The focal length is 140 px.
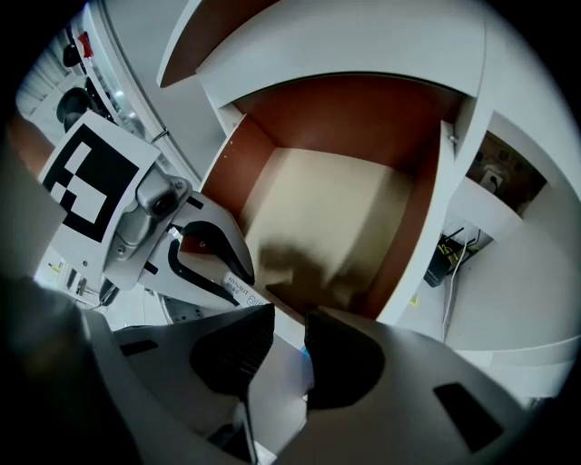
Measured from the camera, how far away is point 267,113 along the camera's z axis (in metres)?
0.171

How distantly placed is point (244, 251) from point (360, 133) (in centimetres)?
19.2

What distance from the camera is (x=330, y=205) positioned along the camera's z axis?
183 mm

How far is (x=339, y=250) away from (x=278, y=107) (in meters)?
0.214

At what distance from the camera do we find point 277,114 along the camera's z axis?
16.6 centimetres

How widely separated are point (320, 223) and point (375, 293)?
0.364 feet

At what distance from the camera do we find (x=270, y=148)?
0.252 meters

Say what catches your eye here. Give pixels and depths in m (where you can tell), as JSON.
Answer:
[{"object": "desk drawer", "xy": [318, 110], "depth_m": 0.130}, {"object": "socket", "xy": [492, 180]}]

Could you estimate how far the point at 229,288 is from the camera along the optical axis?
13.1 cm

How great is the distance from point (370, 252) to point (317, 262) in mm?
69

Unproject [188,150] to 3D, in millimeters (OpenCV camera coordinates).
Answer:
(-393, -327, 403)

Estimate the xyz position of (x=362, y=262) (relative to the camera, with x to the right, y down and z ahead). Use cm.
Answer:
(8.7, 3.3, 15.2)

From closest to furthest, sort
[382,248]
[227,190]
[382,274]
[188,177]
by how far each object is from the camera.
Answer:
[382,274], [382,248], [227,190], [188,177]

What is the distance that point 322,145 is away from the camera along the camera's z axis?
19.1 centimetres

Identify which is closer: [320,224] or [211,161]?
[320,224]

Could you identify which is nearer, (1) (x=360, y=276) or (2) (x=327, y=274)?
(1) (x=360, y=276)

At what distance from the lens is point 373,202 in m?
0.155

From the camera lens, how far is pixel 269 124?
197 millimetres
